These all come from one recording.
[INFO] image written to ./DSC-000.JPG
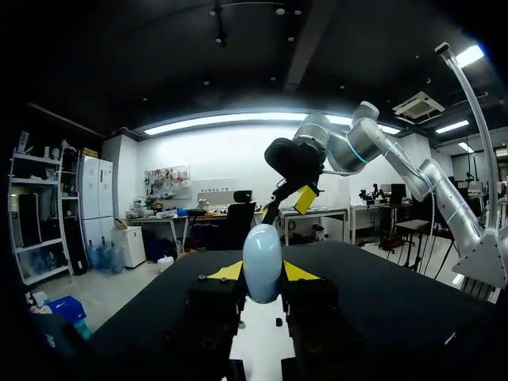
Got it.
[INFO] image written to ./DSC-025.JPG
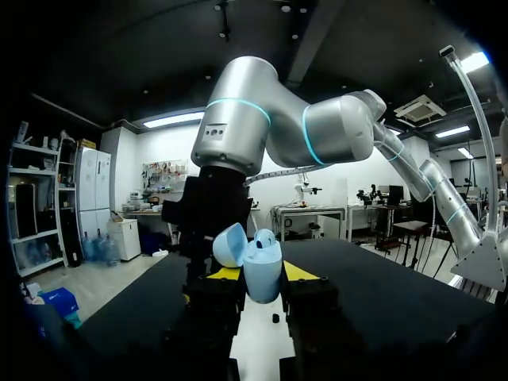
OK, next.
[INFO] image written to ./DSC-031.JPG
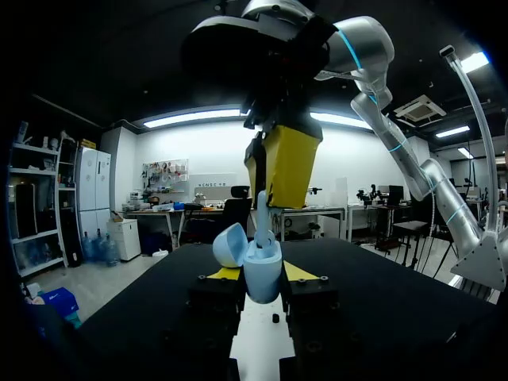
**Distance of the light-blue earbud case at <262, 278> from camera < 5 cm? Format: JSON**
{"value": false}

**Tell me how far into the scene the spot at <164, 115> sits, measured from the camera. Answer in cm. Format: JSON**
{"value_cm": 259}

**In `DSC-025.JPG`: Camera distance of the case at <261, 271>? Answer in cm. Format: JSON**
{"value_cm": 9}

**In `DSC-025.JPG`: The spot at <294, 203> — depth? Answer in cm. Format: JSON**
{"value_cm": 300}

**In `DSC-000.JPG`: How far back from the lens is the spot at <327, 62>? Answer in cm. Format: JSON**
{"value_cm": 204}

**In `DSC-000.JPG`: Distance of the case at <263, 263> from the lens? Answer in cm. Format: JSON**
{"value_cm": 9}

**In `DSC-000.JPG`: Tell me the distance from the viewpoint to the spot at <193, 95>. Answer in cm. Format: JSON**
{"value_cm": 260}

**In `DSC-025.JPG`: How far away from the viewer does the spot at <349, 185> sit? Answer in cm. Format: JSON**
{"value_cm": 321}

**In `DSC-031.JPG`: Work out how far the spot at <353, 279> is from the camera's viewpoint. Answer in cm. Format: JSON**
{"value_cm": 32}

